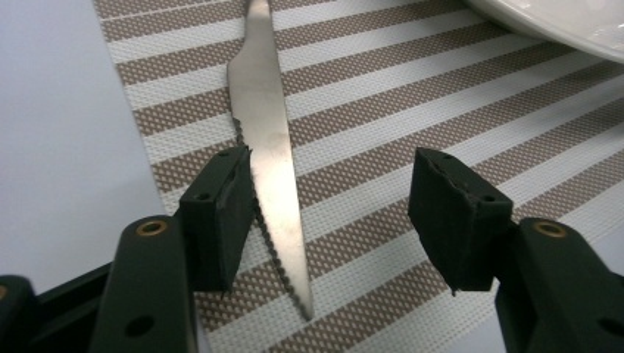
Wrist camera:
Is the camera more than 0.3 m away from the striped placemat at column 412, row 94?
No

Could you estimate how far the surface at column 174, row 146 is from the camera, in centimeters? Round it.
Estimated at 11 cm.

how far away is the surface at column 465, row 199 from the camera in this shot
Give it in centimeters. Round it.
Looks like 7 cm.

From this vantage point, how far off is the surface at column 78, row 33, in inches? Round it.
Maybe 5 in.

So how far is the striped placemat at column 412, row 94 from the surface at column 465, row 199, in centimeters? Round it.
~8 cm

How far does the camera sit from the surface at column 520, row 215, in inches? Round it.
Around 5 in.

